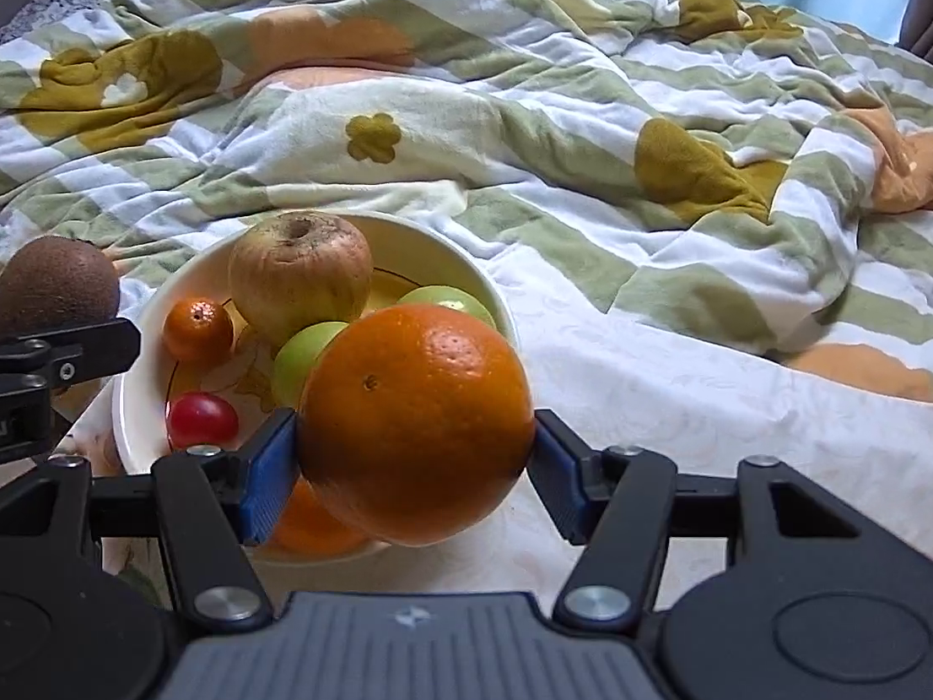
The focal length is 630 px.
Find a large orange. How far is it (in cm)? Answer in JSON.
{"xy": [417, 406], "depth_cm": 12.0}
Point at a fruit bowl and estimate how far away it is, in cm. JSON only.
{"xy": [412, 257], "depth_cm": 33.6}
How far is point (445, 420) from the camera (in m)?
0.120
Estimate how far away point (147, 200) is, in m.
0.716
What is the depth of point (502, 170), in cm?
67.5
